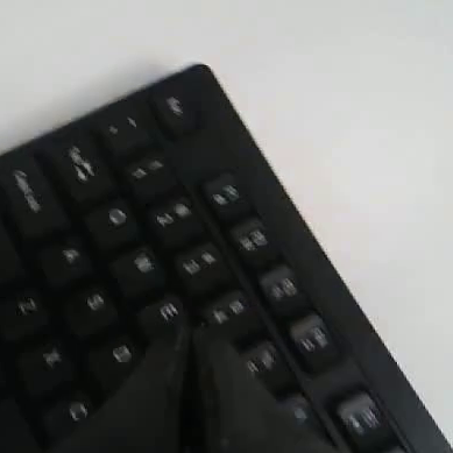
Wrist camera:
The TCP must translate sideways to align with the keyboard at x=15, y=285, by 54 mm to the left.
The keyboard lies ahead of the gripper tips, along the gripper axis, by 65 mm.
